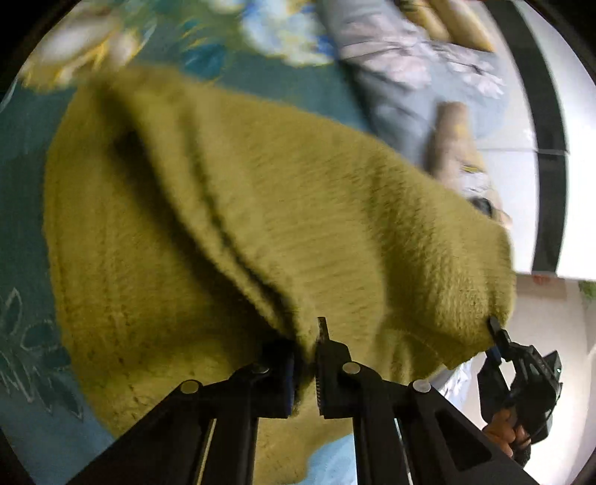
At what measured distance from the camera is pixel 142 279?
85 millimetres

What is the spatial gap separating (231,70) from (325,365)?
18.3 centimetres

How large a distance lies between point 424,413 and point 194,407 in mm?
71

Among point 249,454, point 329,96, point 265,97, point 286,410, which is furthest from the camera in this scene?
point 329,96

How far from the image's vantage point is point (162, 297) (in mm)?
88

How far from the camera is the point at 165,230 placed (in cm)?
8.9

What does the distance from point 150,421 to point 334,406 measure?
2.31 inches

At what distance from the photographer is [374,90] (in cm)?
16.5

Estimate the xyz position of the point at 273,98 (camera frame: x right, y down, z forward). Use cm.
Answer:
(-2.2, -12.2, 14.1)

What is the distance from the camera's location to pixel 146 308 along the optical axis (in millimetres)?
85

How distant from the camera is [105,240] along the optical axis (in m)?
0.075

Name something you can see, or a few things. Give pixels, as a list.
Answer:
- bed (22, 209)

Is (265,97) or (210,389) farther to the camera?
(265,97)

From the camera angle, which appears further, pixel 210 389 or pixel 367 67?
pixel 367 67

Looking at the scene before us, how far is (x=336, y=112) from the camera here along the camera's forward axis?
186 millimetres

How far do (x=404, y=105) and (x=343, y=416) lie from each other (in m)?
0.248

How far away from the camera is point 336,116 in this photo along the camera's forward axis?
0.611ft

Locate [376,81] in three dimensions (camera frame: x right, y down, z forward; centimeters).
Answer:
(7.0, -16.8, 15.9)
